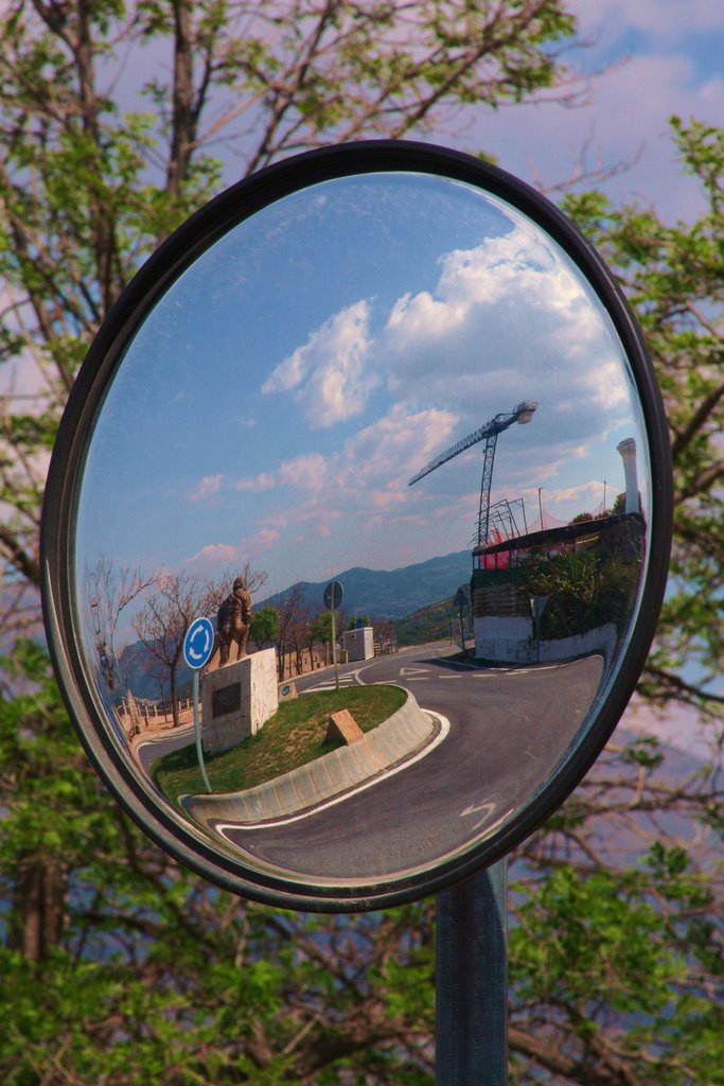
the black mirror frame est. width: 0.81 metres.
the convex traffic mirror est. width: 0.76 metres.
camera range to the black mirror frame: 1.76 metres.
